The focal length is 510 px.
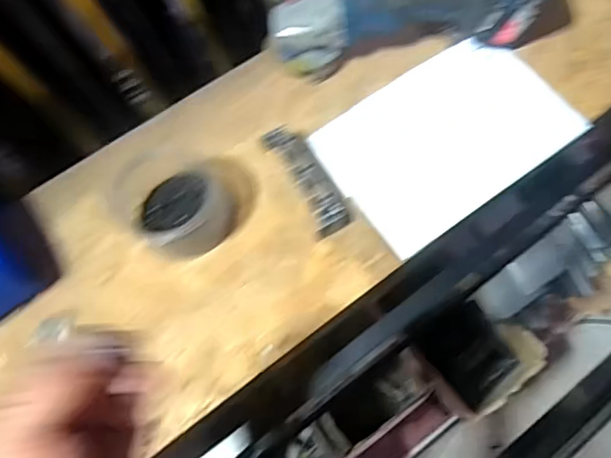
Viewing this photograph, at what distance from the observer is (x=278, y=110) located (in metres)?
0.707

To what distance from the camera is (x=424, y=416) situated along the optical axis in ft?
4.036

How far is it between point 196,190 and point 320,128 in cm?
17.7

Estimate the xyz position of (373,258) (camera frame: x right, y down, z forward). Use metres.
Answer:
(0.083, 0.035, 0.604)

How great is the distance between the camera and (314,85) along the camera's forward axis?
28.13 inches

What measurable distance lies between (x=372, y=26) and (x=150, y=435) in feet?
1.730

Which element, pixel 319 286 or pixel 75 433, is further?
pixel 319 286

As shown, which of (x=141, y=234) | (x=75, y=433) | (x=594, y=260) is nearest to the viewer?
(x=75, y=433)

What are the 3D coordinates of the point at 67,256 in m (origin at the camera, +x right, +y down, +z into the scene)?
(-0.281, 0.032, 0.680)

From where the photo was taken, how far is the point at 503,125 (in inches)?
25.57

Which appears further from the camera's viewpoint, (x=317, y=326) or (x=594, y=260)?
(x=594, y=260)

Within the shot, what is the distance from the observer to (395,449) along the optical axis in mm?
1230

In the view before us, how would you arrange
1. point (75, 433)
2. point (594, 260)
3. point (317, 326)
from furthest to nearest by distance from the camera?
point (594, 260)
point (317, 326)
point (75, 433)

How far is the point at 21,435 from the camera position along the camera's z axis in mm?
293

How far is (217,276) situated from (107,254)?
0.445ft

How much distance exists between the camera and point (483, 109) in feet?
2.176

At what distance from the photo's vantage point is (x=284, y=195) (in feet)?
2.127

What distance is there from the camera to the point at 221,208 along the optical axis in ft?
2.174

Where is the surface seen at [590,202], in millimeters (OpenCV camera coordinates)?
(586, -55, 976)

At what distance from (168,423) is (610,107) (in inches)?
26.16

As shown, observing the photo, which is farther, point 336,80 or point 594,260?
point 594,260

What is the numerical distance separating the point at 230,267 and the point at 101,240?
0.530 feet

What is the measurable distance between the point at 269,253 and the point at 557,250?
657 millimetres
